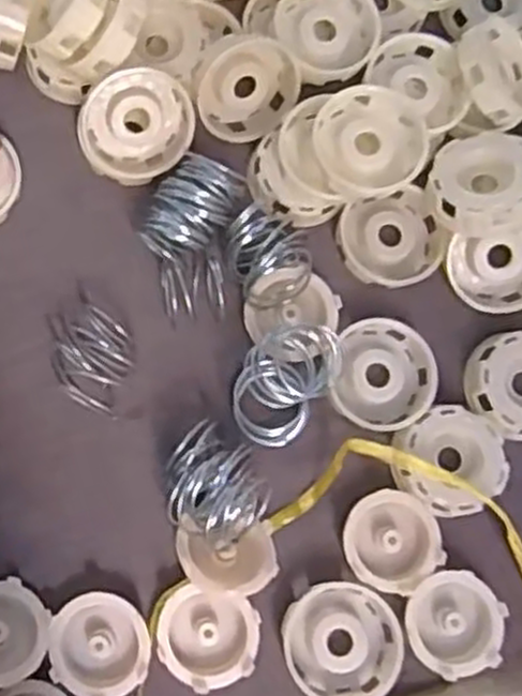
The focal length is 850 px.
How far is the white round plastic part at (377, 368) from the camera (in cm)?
48.5
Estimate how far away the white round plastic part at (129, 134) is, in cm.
49.5
